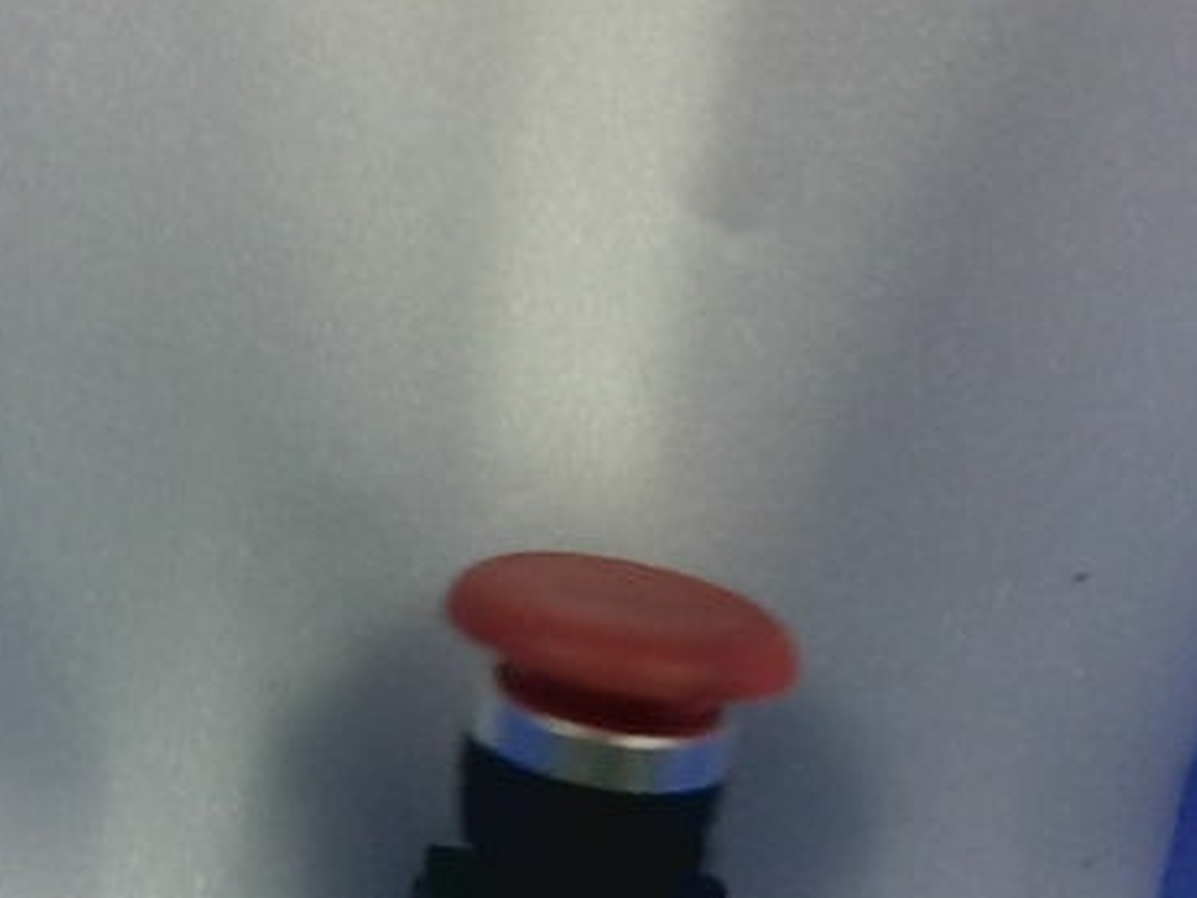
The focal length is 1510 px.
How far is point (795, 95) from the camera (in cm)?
17.4
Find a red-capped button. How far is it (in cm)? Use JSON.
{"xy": [609, 642], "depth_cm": 16.0}
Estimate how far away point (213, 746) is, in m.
0.189
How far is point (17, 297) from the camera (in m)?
0.177
